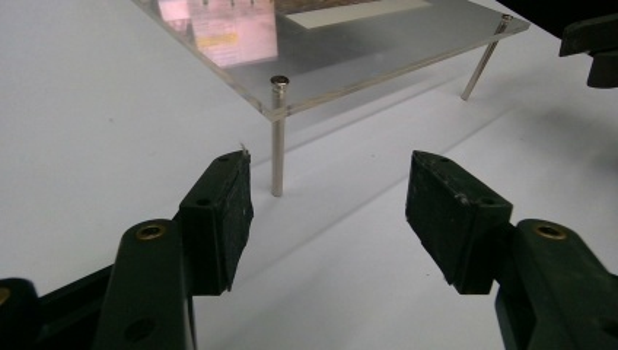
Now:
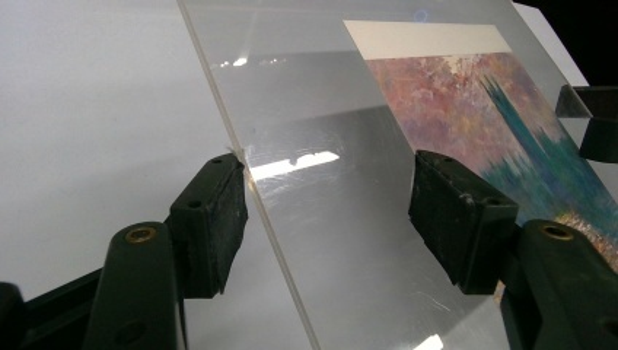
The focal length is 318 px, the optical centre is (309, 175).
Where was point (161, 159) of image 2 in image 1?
[94, 14]
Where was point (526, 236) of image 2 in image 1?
on the gripper
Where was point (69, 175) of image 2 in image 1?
[40, 19]
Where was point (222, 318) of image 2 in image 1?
[138, 69]
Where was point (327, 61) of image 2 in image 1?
out of view
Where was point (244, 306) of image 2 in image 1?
[152, 66]
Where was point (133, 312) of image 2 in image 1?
on the gripper
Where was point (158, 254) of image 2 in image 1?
on the gripper
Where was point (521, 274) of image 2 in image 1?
on the gripper
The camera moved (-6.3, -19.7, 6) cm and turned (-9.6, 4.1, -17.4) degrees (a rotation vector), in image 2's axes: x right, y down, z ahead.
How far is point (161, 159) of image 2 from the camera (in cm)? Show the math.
Same point in image 1: (94, 14)
Lens distortion: small
With the camera's turn undone = (94, 14) rotated by (9.6, -4.1, 17.4) degrees = (107, -145)
Disparity in y = -145 - 159 = -304 px
Pixels from centre = -145 - 175 = -320 px
Depth = (focal length * move down - pixels from centre * move ahead) / disparity = (318 * (-19.7) - (-320) * 6) / (-304) = (-6264.6 - (-1920)) / (-304) = -4344.6 / (-304) = 14.3 cm
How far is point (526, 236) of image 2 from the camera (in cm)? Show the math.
Same point in image 1: it moves with the camera, so can't triangulate
Depth ≈ 7.0 cm
